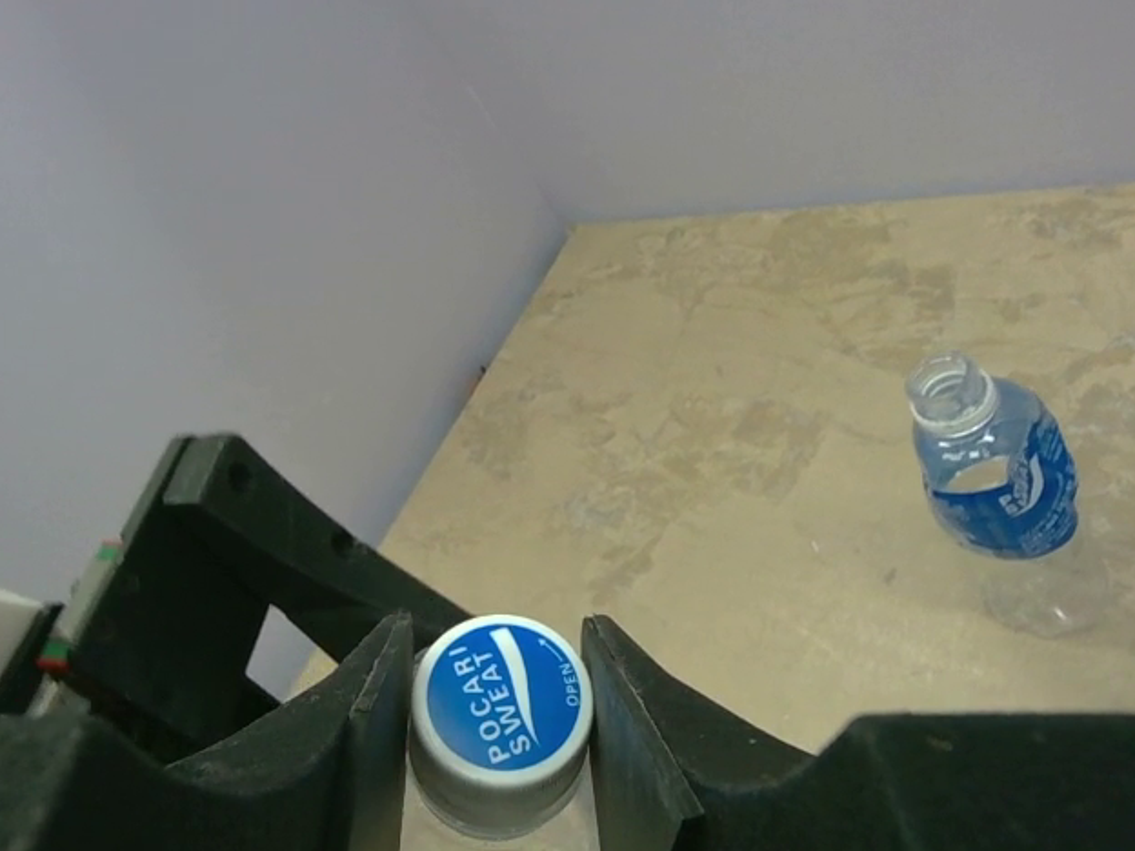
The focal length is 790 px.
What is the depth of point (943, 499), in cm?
34.0
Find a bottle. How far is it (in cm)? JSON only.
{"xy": [999, 471], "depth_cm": 32.1}
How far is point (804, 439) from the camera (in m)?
0.583
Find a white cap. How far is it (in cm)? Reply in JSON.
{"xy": [501, 682], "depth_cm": 12.1}
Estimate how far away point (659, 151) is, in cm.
76.9
